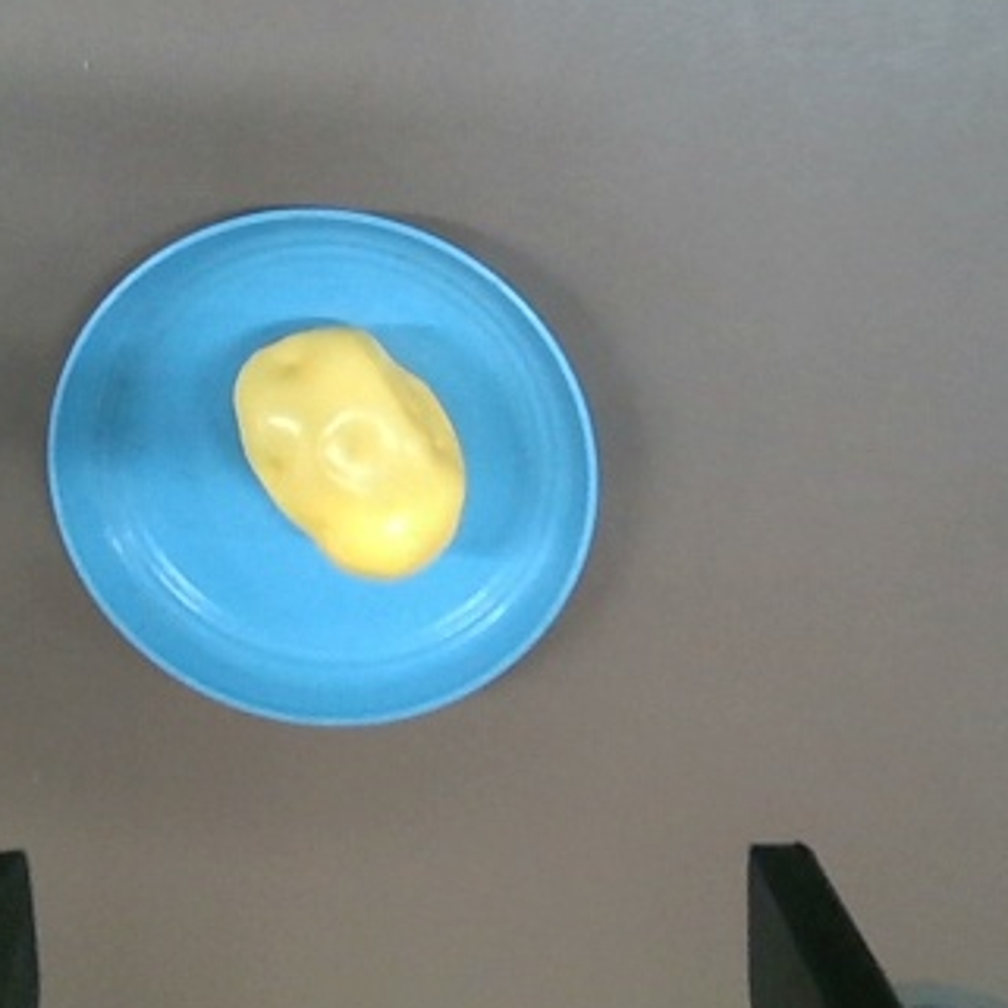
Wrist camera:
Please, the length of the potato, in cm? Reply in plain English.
I'd say 9.3 cm.
